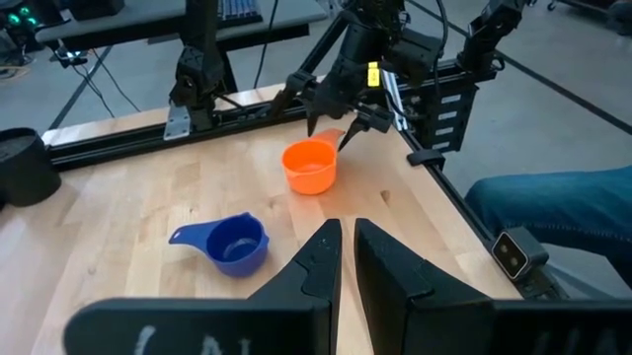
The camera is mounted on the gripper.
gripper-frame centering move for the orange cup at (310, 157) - 2.5 cm to the left / 9.1 cm down
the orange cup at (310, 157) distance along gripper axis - 41.9 cm
